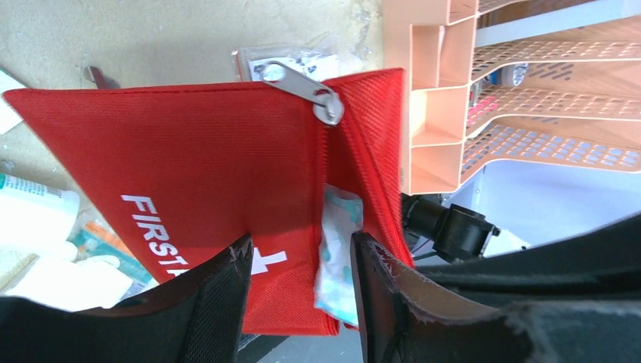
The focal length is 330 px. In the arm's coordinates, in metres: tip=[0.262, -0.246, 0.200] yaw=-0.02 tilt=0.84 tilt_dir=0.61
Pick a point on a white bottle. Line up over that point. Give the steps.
White bottle: pixel (38, 207)
Where the gripper would land: (307, 239)
Error right in the picture ≈ -0.091 m
Error up in the picture ≈ -0.010 m, ignoring height (the point only appears above the landing spot because of the viewpoint)
Picture right, in the arm's axes = (cos(yaw), sin(yaw)) = (cos(-0.02), sin(-0.02)) = (1.000, -0.020)
Picture up, in the arm's axes = (-sin(yaw), cos(yaw)) = (0.020, 1.000)
Move = error right × picture right + error up × picture up = -0.091 × (1.000, -0.020) + (-0.010) × (0.020, 1.000) = (-0.091, -0.008) m
Target = tip + move = (0.262, -0.246) + (-0.091, -0.008) = (0.171, -0.254) m
Length of the move = √((-0.091)² + (-0.008)²) = 0.091 m
Lined up before the move (within 0.02 m)? 0.091 ≥ 0.02, so no
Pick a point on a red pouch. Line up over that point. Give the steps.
Red pouch: pixel (201, 162)
Where the gripper would land: (307, 239)
Error right in the picture ≈ -0.036 m
Error up in the picture ≈ 0.038 m
Picture right, in the arm's axes = (cos(yaw), sin(yaw)) = (cos(-0.02), sin(-0.02)) = (1.000, -0.020)
Picture up, in the arm's axes = (-sin(yaw), cos(yaw)) = (0.020, 1.000)
Move = error right × picture right + error up × picture up = -0.036 × (1.000, -0.020) + 0.038 × (0.020, 1.000) = (-0.035, 0.039) m
Target = tip + move = (0.262, -0.246) + (-0.035, 0.039) = (0.227, -0.207) m
Length of the move = √((-0.035)² + 0.039²) = 0.052 m
Lined up before the move (within 0.02 m)? 0.052 ≥ 0.02, so no
